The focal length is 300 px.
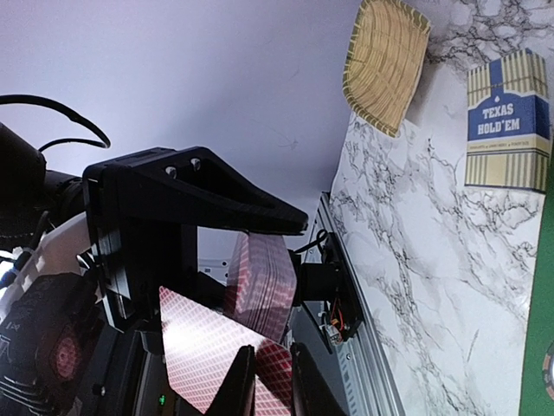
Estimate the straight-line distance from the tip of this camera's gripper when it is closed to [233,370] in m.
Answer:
0.023

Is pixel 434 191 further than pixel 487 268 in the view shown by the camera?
Yes

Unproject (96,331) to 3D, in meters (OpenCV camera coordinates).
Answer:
(-0.075, 0.054, 0.106)

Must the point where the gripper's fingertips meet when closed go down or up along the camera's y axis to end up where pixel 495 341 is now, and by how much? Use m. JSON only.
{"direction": "down", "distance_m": 0.043}

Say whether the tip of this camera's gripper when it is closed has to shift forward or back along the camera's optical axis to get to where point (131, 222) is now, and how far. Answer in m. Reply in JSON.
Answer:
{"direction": "forward", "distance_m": 0.033}

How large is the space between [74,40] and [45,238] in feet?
1.728

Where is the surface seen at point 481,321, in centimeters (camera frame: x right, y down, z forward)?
(15.6, 8.5, 17.0)

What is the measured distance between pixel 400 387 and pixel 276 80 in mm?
500

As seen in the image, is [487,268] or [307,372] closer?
[307,372]

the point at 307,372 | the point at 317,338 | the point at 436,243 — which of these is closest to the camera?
the point at 307,372

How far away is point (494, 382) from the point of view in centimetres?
14.0

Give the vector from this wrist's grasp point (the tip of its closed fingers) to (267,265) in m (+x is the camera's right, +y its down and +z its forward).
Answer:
(-0.002, -0.032, 0.006)

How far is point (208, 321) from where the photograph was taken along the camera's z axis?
10.3 centimetres

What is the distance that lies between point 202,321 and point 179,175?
6.7 centimetres

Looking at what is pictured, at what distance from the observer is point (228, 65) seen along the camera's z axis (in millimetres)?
482

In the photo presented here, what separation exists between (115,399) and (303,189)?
4.516m

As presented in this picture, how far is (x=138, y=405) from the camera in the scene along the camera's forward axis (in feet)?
11.860

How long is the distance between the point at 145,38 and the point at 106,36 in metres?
0.081

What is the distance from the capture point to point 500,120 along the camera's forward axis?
149 millimetres

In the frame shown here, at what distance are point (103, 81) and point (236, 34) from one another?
0.269 metres

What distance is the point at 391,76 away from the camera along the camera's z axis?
0.324 m

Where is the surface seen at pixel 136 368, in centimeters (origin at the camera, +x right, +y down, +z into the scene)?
(-222.6, 270.6, 412.6)

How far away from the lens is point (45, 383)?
64mm

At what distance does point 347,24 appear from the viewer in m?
0.445

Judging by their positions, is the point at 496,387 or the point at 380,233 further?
the point at 380,233

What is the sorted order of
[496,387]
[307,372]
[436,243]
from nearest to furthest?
[307,372] < [496,387] < [436,243]

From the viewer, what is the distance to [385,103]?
31.7cm
